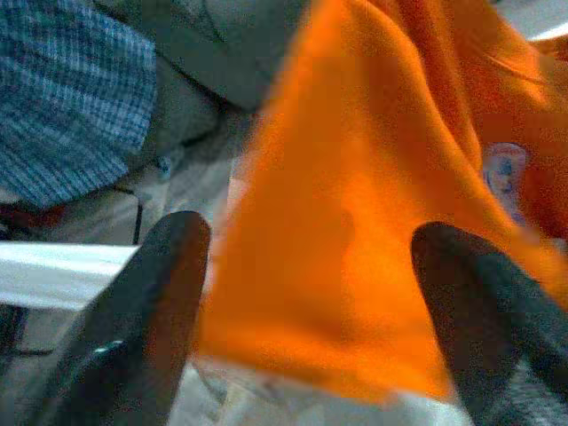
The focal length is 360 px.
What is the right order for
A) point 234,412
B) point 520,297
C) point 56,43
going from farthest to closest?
point 234,412, point 56,43, point 520,297

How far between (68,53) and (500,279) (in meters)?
0.877

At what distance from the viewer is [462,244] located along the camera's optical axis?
8.1 cm

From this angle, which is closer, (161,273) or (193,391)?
(161,273)

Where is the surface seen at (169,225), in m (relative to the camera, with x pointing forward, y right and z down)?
(0.088, -0.028, 0.003)

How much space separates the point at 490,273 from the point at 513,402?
22 millimetres

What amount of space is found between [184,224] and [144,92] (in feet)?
2.756

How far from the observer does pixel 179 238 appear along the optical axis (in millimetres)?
80

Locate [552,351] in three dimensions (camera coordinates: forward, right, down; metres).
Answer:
(0.056, 0.042, 0.022)

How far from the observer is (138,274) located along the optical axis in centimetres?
6.8

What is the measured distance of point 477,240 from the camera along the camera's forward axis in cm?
8.0

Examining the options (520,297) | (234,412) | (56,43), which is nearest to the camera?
(520,297)

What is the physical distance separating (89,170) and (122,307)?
88.4cm

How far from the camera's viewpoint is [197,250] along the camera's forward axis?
0.088 m

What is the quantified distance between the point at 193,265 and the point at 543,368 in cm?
6.9

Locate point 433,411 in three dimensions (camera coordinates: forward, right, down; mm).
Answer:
(674, 279, 375)

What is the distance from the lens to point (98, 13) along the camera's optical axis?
71.6 cm

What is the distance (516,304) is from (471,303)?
0.036ft

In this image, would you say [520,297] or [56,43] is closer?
[520,297]

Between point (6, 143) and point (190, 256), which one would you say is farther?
point (6, 143)

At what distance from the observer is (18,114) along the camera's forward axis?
2.340ft

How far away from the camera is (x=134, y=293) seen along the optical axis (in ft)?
0.207

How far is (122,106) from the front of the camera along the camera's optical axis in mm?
803
